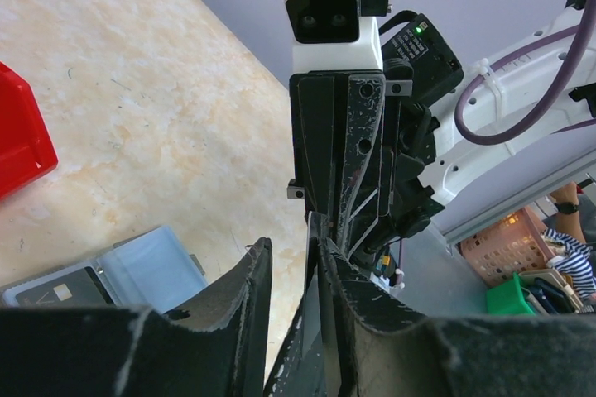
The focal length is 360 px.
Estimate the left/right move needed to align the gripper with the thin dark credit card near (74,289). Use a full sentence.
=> Compared with the fingertips, the thin dark credit card near (74,289) sits off to the side by 15.7 centimetres to the left.
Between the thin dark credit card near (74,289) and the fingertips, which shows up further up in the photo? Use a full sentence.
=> In the photo, the fingertips appear further up.
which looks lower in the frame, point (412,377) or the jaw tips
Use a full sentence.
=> Point (412,377) is lower in the frame.
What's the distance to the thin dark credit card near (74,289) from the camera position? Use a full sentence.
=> The camera's distance to the thin dark credit card near (74,289) comes out to 25.4 centimetres.
